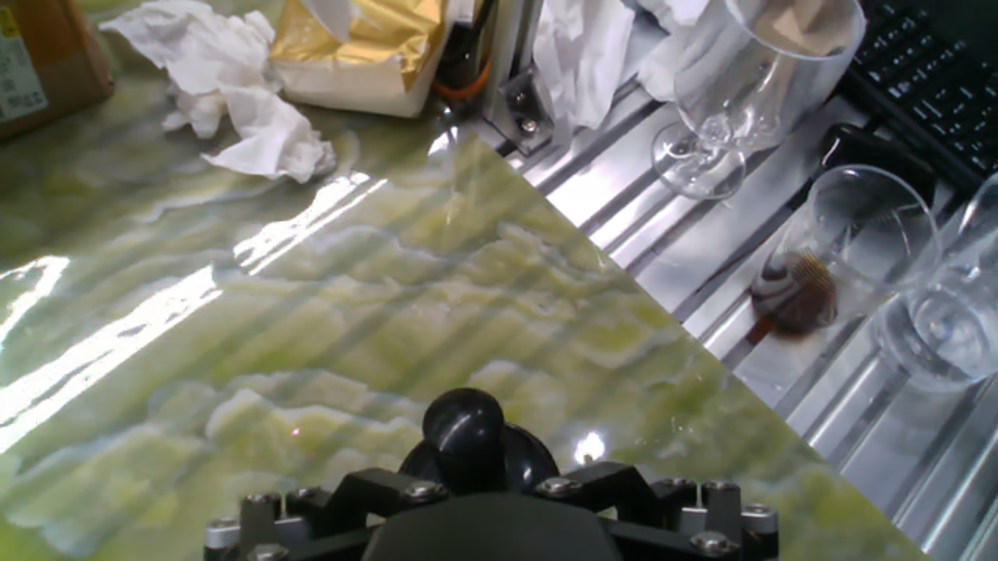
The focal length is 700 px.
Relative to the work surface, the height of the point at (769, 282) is 1.9 cm.
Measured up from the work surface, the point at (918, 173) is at 1.8 cm.
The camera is 37.5 cm above the work surface.
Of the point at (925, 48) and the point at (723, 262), the point at (925, 48) is higher.
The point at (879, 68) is 2.3 cm above the work surface.
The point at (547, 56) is 4.2 cm above the work surface.
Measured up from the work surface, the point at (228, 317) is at 0.0 cm.
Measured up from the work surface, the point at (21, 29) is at 7.2 cm.
